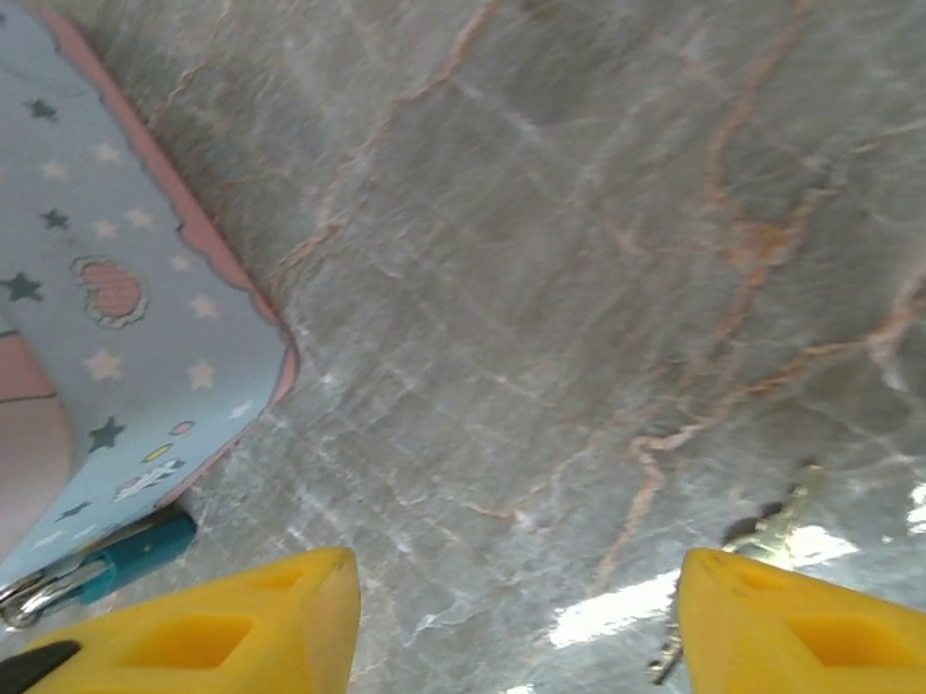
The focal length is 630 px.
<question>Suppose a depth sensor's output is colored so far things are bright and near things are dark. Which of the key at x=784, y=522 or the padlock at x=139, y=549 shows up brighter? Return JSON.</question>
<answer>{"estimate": "the padlock"}</answer>
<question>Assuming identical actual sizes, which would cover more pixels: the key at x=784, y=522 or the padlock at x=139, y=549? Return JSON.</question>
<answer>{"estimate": "the key"}</answer>
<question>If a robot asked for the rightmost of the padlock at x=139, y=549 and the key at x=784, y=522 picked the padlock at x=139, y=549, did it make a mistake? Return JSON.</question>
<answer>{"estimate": "yes"}</answer>
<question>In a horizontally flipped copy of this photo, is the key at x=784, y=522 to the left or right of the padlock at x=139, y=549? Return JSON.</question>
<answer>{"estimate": "left"}</answer>
